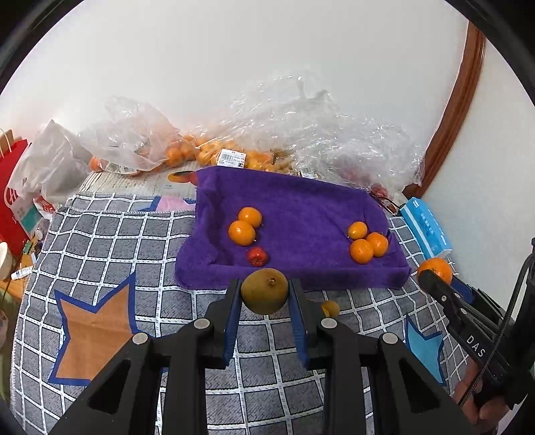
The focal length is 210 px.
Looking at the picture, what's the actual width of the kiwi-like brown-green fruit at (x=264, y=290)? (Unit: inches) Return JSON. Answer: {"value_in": 1.0}
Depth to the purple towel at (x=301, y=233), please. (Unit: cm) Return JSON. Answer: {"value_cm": 32.5}
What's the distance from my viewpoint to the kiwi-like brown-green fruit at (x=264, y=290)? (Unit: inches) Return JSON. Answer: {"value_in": 4.1}
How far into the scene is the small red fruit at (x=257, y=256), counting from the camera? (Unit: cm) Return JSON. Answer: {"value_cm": 25.3}
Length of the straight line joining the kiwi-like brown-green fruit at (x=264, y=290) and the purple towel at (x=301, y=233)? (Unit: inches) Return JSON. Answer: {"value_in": 9.1}
